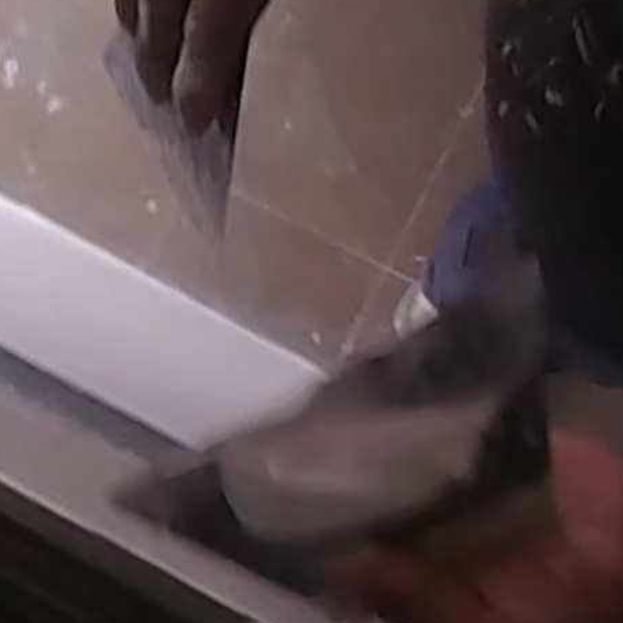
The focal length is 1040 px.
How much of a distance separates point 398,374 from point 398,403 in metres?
0.01

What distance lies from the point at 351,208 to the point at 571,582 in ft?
3.90

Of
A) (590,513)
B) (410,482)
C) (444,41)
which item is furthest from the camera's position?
(444,41)

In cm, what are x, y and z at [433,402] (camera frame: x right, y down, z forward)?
(3.7, 2.7, 31.7)

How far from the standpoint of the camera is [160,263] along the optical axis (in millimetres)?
1494

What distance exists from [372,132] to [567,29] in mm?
1160

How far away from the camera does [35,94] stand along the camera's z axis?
151.0 centimetres

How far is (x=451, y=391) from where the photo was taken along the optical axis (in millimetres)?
315

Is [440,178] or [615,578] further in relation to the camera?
[440,178]

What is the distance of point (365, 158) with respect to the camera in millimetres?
1493

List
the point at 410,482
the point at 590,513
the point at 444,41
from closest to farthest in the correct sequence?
the point at 410,482 → the point at 590,513 → the point at 444,41

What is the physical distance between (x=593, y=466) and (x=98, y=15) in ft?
4.40

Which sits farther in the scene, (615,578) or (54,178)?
(54,178)

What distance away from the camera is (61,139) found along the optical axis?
1.51 metres

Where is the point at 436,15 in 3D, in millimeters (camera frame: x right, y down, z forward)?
(178, -421, 1447)

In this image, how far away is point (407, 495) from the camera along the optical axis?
327 millimetres

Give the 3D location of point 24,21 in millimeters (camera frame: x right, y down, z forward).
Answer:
(-429, -433, 1534)

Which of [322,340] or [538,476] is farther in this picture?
[322,340]

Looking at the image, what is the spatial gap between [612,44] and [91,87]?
4.235 feet

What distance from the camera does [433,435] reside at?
1.050 ft

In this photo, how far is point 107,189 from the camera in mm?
1508

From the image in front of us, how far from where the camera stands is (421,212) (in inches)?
59.79

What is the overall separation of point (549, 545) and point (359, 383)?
8.8 centimetres
